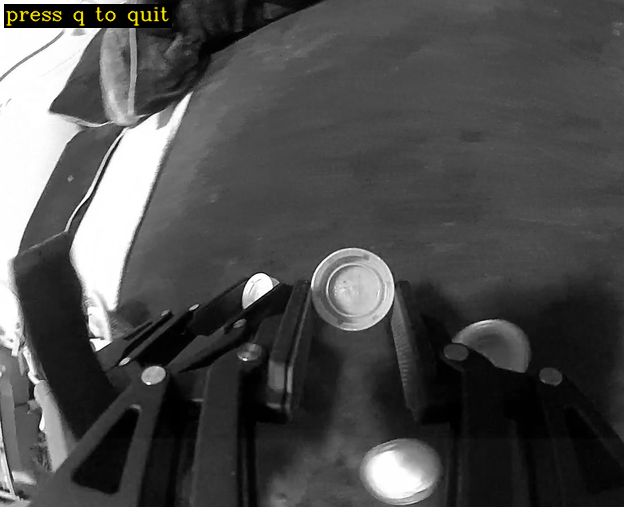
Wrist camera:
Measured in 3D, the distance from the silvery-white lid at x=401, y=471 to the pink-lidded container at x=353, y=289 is 11.0 cm.
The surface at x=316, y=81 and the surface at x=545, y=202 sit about 27.9 cm from each other.
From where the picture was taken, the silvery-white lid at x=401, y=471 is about 13.7 cm away.
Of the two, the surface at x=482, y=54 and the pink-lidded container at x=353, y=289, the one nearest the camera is the pink-lidded container at x=353, y=289.
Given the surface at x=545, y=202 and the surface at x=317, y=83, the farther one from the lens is the surface at x=317, y=83.
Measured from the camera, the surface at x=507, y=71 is 18.8 cm away.
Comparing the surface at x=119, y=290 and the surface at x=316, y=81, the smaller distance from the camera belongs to the surface at x=316, y=81.
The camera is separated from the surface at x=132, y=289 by 41.8 cm.
